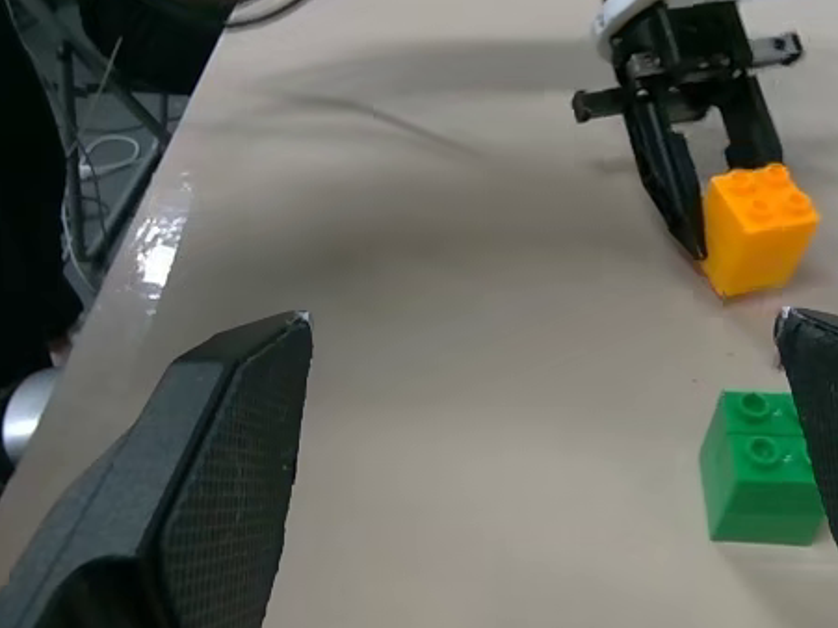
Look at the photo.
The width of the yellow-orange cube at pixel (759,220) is 38 millimetres.
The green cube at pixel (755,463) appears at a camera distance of 199 millimetres.
